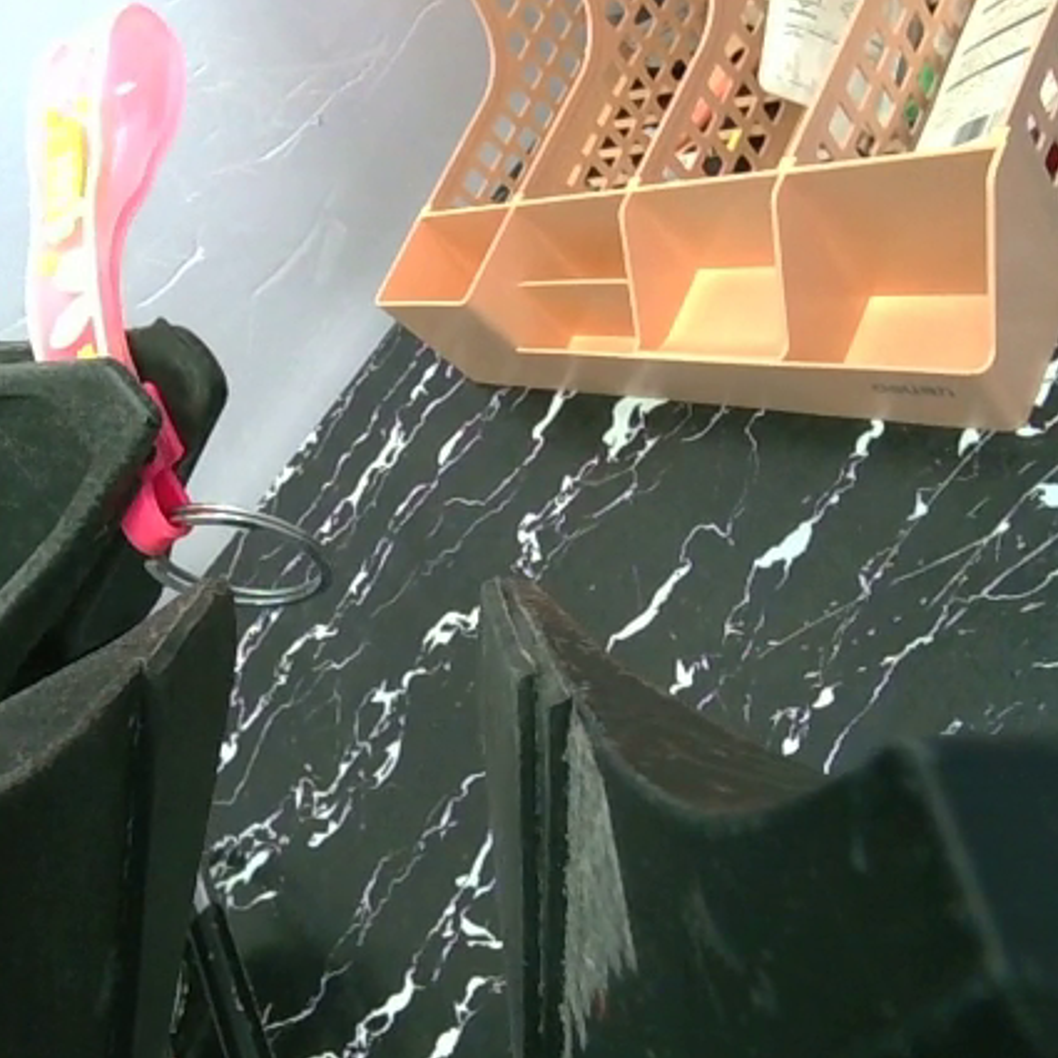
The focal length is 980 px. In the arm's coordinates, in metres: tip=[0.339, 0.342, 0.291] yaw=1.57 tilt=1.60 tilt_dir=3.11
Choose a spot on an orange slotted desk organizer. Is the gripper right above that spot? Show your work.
Orange slotted desk organizer: pixel (646, 227)
Spot straight below the gripper: (969, 966)
Gap right in the picture ≈ 0.001 m
Gap up in the picture ≈ 0.305 m
Picture right, in the arm's axes = (cos(yaw), sin(yaw)) = (cos(1.57), sin(1.57)) = (0.001, 1.000)
Picture up, in the arm's axes = (-sin(yaw), cos(yaw)) = (-1.000, 0.001)
Move = gap right * picture right + gap up * picture up = 0.001 * (0.001, 1.000) + 0.305 * (-1.000, 0.001) = (-0.305, 0.001) m
Target = tip + move = (0.339, 0.342) + (-0.305, 0.001) = (0.034, 0.343) m
Distance to move = sqrt((-0.305)^2 + 0.001^2) = 0.305 m
Lined up (within 0.02 m)? 0.305 >= 0.02, so no
